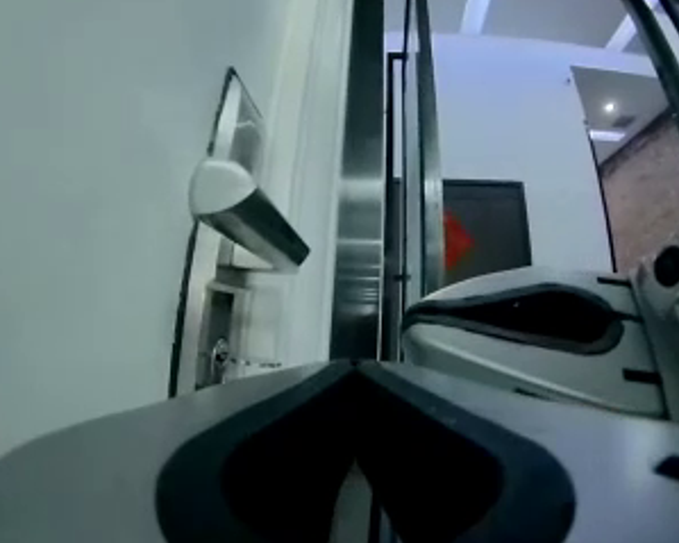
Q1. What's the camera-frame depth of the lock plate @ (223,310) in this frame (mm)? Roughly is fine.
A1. 227

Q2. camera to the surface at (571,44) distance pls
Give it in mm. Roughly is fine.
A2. 3087

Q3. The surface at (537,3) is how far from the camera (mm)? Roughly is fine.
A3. 2749

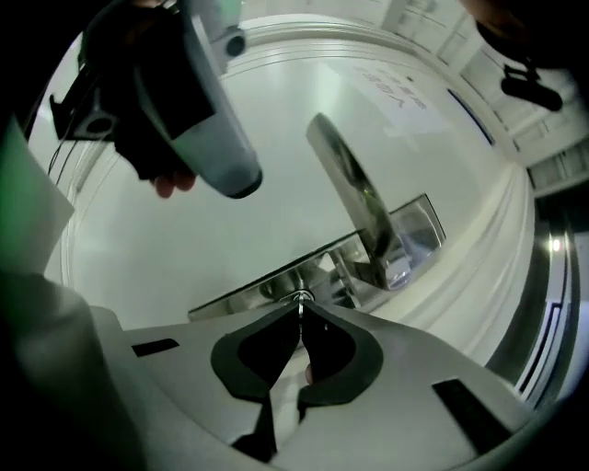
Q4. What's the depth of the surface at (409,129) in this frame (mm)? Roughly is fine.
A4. 165

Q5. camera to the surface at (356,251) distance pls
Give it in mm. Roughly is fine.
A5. 123

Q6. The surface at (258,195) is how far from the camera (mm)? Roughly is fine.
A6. 150

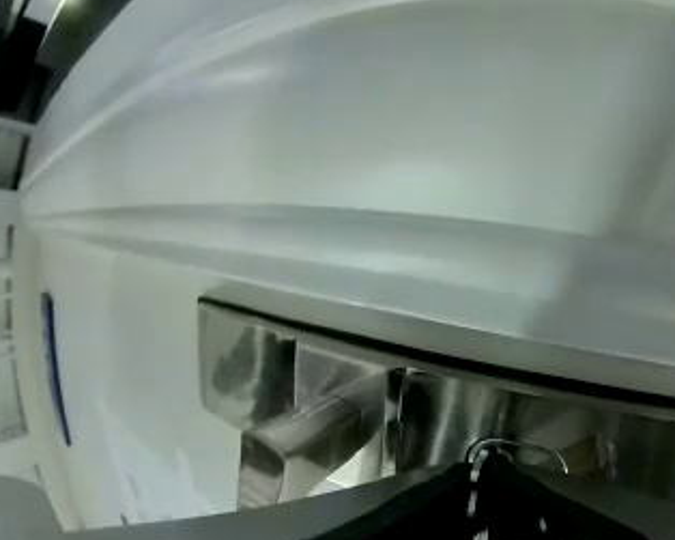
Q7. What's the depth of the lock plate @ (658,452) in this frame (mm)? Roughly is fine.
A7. 63

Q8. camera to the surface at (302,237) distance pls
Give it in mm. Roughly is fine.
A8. 125

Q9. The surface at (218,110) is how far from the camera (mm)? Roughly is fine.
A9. 143

